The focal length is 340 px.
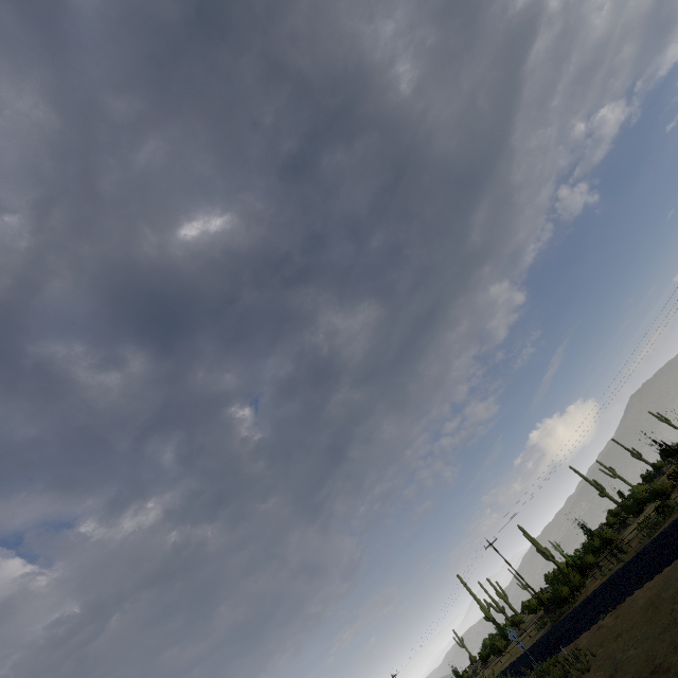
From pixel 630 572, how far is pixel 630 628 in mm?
8956

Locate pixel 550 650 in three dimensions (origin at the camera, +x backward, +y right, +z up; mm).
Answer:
(-23750, 14807, -21857)

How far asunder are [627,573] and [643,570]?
3.58 metres

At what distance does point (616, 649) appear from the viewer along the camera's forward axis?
47.8 feet

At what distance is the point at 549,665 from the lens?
20.0 m

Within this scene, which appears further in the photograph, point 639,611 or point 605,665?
point 639,611

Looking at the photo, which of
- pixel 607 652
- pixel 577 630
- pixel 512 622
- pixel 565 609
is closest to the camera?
pixel 607 652

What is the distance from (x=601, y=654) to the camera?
15555mm

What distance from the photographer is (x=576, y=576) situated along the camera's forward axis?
1256 inches

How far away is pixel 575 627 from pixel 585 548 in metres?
29.0

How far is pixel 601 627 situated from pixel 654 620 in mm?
6541

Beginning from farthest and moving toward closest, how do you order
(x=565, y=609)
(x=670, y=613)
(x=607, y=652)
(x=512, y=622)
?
(x=512, y=622)
(x=565, y=609)
(x=607, y=652)
(x=670, y=613)

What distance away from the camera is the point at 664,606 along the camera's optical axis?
13.7 metres

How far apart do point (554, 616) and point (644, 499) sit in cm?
1606

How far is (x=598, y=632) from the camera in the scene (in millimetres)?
18031

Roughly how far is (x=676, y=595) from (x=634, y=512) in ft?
108

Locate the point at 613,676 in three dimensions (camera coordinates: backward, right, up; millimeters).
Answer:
(-12969, 10517, -12908)

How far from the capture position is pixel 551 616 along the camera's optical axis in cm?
3606

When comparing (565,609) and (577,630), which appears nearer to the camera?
(577,630)

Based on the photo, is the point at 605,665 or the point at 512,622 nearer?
the point at 605,665

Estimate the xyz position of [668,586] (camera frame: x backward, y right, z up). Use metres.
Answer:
(-14.78, 14.39, -10.79)

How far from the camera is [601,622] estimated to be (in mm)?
18938

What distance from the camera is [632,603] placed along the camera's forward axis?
17.0m
